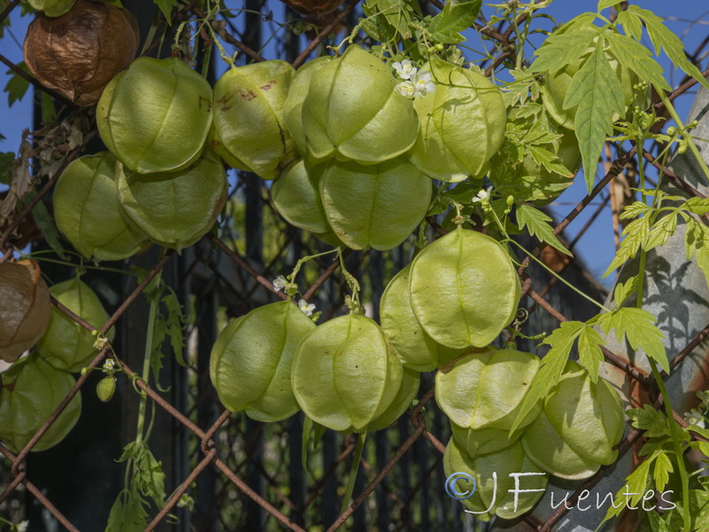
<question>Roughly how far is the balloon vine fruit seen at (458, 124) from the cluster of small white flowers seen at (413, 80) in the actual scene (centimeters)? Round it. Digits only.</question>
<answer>2</answer>
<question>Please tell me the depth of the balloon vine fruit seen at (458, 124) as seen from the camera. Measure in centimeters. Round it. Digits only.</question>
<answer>37</answer>
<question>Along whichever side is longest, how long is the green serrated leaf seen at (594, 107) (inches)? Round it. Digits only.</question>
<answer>2</answer>
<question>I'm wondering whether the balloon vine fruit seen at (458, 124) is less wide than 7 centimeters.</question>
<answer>Yes.</answer>
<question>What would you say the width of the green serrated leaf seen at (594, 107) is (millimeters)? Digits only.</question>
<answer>19</answer>
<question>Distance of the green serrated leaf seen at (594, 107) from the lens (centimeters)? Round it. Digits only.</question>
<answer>35</answer>
